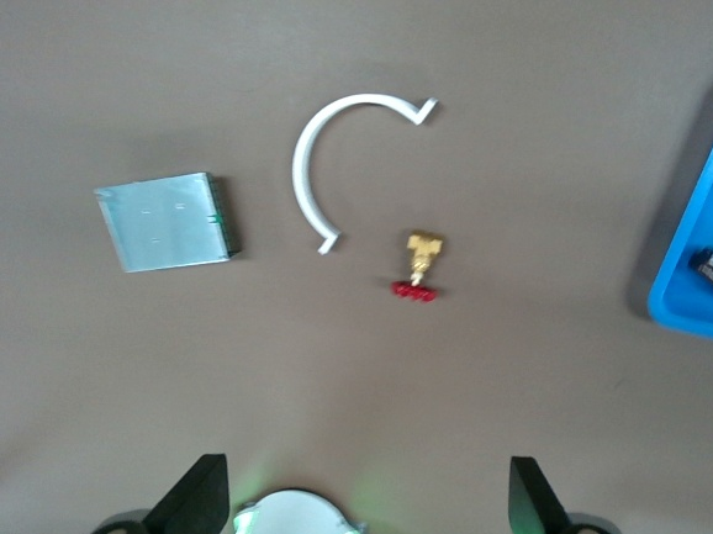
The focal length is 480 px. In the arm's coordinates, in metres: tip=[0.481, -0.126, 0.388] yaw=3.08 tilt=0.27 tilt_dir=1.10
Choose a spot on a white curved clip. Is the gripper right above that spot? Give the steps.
White curved clip: pixel (403, 107)
Going straight down, the gripper lands at: (426, 243)
Error right in the image ≈ -0.021 m
Error up in the image ≈ 0.137 m
Image right, in the arm's axes = (cos(yaw), sin(yaw)) = (cos(3.08), sin(3.08)) = (-0.998, 0.062)
Image up, in the arm's axes = (-sin(yaw), cos(yaw)) = (-0.062, -0.998)
Move = error right × image right + error up × image up = -0.021 × (-0.998, 0.062) + 0.137 × (-0.062, -0.998) = (0.012, -0.138) m
New position = tip + move = (0.481, -0.126) + (0.012, -0.138) = (0.493, -0.264) m
Length of the move = √(0.012² + (-0.138)²) = 0.139 m
Lined up (within 0.02 m)? 0.139 ≥ 0.02, so no
